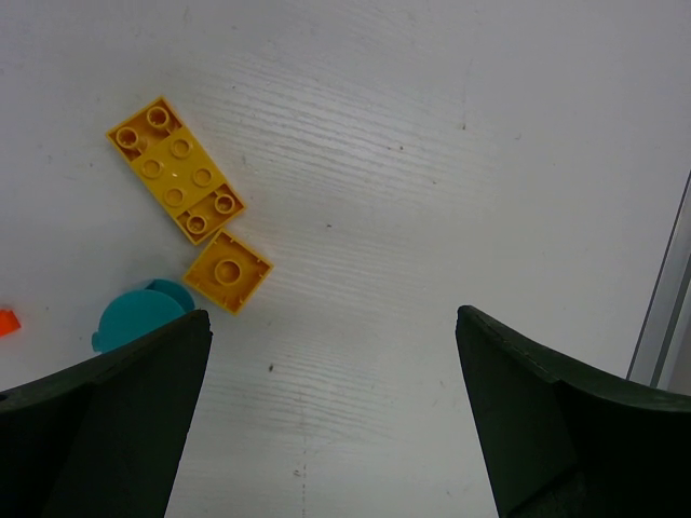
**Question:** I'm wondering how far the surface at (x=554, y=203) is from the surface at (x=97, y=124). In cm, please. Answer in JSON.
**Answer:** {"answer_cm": 26.2}

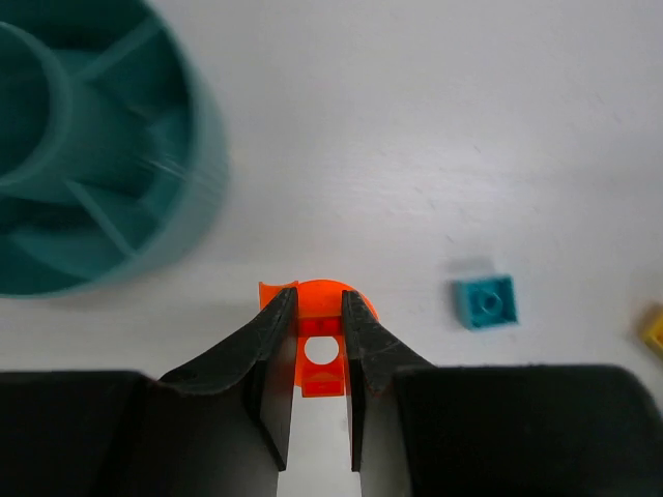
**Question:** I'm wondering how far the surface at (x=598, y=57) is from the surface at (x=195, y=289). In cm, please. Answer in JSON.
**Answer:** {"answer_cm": 31.7}

